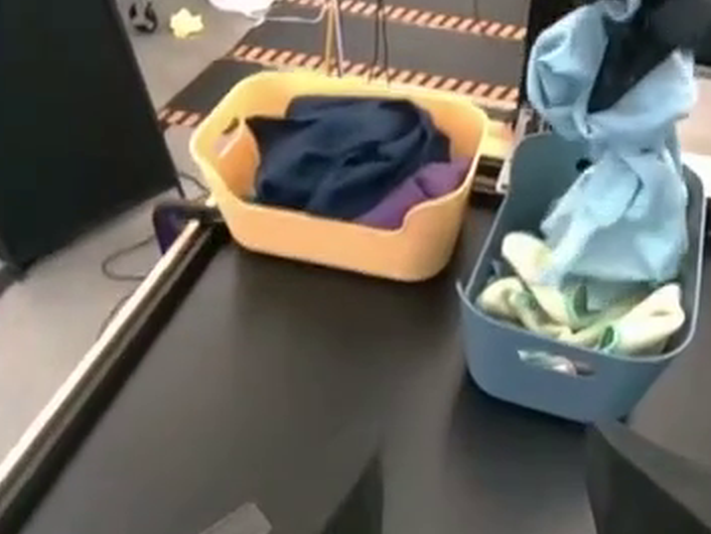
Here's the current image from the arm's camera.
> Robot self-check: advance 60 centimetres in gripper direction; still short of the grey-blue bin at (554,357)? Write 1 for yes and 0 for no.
0
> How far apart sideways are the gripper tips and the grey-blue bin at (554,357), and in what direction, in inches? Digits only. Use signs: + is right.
3.2
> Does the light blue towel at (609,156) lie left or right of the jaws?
right
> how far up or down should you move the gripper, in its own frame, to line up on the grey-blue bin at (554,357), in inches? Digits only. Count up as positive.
-5.0
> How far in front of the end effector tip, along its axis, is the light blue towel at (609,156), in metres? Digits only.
0.390
